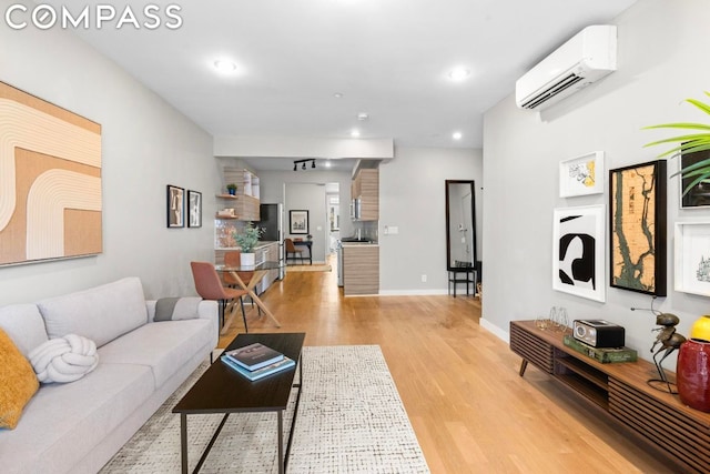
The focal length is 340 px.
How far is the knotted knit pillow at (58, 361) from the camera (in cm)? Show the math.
Edges: (26, 356), (99, 356)
True size: about 36.5 cm
Size in pixels = 99 - 26 = 73 px
Distance from the camera = focal length * true size / size in pixels = 340 * 36.5 / 73 = 170.0 cm
